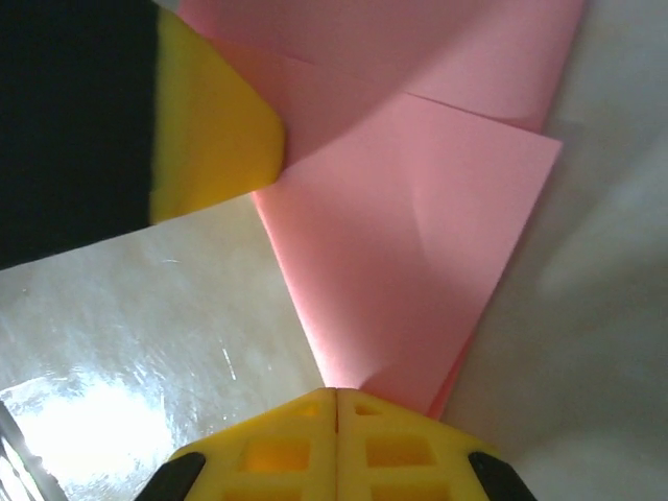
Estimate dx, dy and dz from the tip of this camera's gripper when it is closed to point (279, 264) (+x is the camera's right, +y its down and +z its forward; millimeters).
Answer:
(-15, -33, 16)

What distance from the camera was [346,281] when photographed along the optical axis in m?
0.10

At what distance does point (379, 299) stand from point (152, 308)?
0.294ft

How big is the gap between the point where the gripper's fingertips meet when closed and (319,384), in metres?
0.01

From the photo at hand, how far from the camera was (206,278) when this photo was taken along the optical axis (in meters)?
0.13

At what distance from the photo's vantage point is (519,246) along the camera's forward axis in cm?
7.7

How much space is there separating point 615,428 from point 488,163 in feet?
0.17

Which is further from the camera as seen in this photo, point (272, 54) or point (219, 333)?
point (219, 333)

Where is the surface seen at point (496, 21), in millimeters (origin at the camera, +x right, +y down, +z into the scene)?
(29, -42, 73)

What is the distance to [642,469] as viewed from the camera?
0.07 m

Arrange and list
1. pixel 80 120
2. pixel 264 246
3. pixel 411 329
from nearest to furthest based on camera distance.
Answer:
pixel 80 120 < pixel 411 329 < pixel 264 246

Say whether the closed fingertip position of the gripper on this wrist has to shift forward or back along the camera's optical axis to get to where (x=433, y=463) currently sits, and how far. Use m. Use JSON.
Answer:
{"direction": "back", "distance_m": 0.030}

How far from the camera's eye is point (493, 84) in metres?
0.07

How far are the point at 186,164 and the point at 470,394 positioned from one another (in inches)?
2.87

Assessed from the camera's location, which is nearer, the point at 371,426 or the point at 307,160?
the point at 371,426

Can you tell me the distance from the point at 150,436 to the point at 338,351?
10.2 cm

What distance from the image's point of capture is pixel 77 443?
0.19 meters

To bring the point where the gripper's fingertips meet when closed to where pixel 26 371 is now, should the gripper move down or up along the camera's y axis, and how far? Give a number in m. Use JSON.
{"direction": "down", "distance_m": 0.026}

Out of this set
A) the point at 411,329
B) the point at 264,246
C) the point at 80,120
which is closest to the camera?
the point at 80,120

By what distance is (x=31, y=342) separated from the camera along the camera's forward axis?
0.672 feet

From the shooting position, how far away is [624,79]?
0.213ft

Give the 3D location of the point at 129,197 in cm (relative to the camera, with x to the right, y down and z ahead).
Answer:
(-3.4, -1.0, 6.8)

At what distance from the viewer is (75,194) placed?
2.52 inches

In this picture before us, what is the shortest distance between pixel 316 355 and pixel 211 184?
0.05m

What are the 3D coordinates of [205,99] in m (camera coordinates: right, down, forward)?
(-0.024, -0.028, 0.075)

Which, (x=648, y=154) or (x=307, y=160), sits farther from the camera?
(x=307, y=160)

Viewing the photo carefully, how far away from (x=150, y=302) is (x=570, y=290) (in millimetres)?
129
